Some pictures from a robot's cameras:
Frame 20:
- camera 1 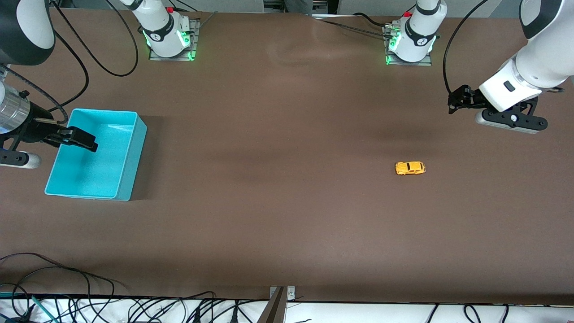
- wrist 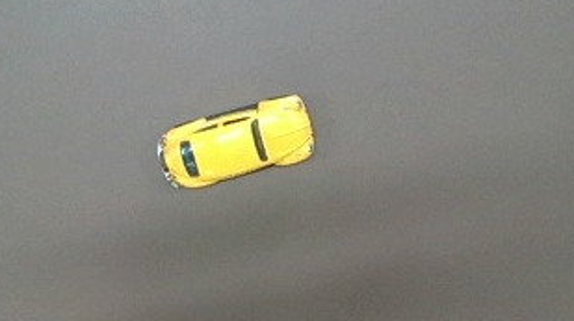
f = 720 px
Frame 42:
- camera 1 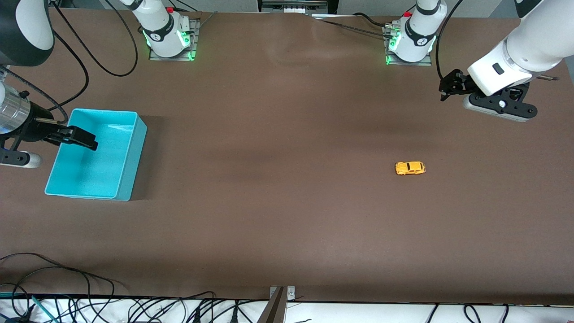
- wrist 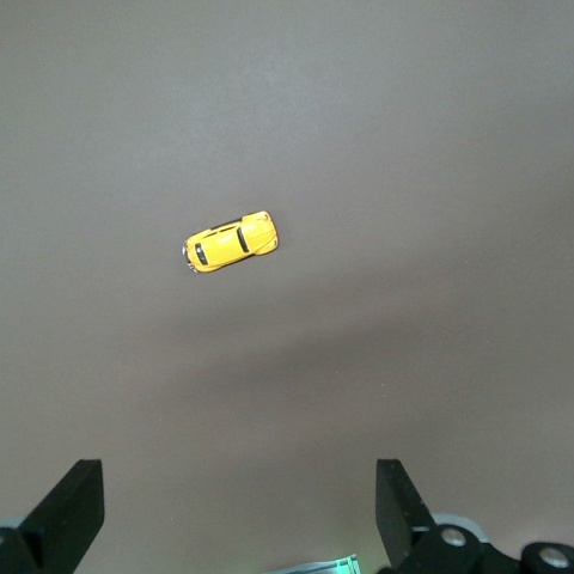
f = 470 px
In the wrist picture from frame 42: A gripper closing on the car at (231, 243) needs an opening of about 4 centimeters.
